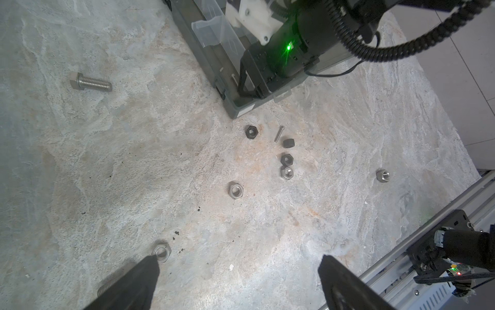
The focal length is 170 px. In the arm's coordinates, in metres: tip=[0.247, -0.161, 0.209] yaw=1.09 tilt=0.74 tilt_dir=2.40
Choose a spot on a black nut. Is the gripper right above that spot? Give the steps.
Black nut: at (251, 131)
Going straight down, the gripper lands at: (210, 229)
Offset right in the picture ~ 0.072 m
Offset up in the picture ~ 0.160 m
Picture right, in the arm's axes = (cos(yaw), sin(yaw)) = (cos(1.09), sin(1.09)) = (0.462, 0.887)
Picture up, in the arm's axes = (-sin(yaw), cos(yaw)) = (-0.887, 0.462)
Move = offset right * picture right + offset up * picture up = 0.072 * (0.462, 0.887) + 0.160 * (-0.887, 0.462) = (-0.109, 0.138) m
Target = tip + move = (0.247, -0.161) + (-0.109, 0.138) = (0.138, -0.023) m
Length of the move = sqrt((-0.109)**2 + 0.138**2) = 0.176 m
Lined up (within 0.02 m)? 0.176 >= 0.02, so no
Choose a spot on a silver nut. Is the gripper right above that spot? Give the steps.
Silver nut: at (382, 175)
Going straight down, the gripper lands at: (210, 229)
Offset right in the picture ~ 0.367 m
Offset up in the picture ~ 0.094 m
Picture right, in the arm's axes = (cos(yaw), sin(yaw)) = (cos(1.09), sin(1.09)) = (0.462, 0.887)
Picture up, in the arm's axes = (-sin(yaw), cos(yaw)) = (-0.887, 0.462)
Move = offset right * picture right + offset up * picture up = 0.367 * (0.462, 0.887) + 0.094 * (-0.887, 0.462) = (0.086, 0.369) m
Target = tip + move = (0.247, -0.161) + (0.086, 0.369) = (0.333, 0.208) m
Length of the move = sqrt(0.086**2 + 0.369**2) = 0.379 m
Lined up (within 0.02 m)? 0.379 >= 0.02, so no
